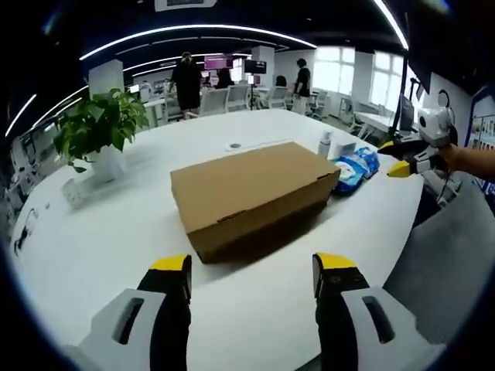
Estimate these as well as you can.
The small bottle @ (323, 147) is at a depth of 43.2 cm.
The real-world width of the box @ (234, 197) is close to 17.5 cm.
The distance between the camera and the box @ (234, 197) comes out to 22.3 cm.
